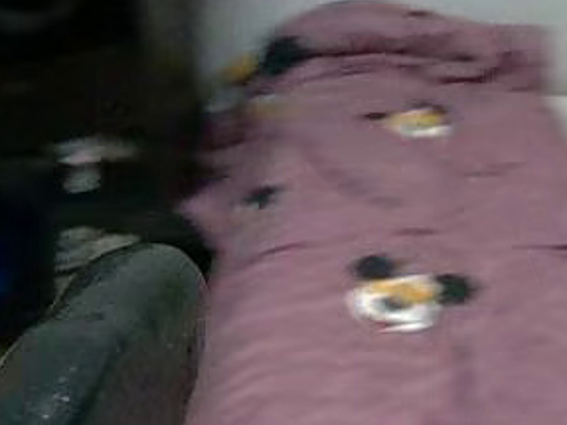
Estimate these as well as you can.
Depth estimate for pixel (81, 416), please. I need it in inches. 2.7 in.
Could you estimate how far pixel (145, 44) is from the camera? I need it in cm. 106.4 cm.
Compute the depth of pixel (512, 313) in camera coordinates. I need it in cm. 75.2 cm.
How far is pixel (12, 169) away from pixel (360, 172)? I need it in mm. 470 mm.
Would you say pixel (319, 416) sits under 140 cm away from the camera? Yes.
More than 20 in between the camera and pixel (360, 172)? Yes.
